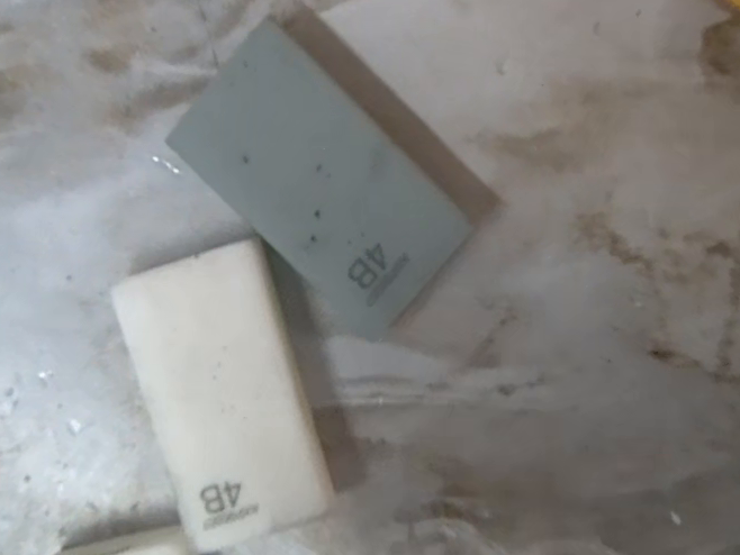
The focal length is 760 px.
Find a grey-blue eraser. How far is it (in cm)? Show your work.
Location: (278, 138)
Edge pixels: (216, 76), (423, 287)
Size in the image = √((423 - 216)² + (287 - 76)²) = 296 px
True size ≈ 4.4 cm
Depth = focal length · true size / size in the image = 760 · 4.4 / 296 = 11.3 cm
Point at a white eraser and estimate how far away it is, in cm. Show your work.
Location: (195, 311)
Edge pixels: (183, 259), (266, 531)
Size in the image = √((266 - 183)² + (531 - 259)²) = 284 px
True size ≈ 4.3 cm
Depth = focal length · true size / size in the image = 760 · 4.3 / 284 = 11.5 cm
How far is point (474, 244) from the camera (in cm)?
12.8
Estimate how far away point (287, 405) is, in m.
0.121
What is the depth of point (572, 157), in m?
0.126
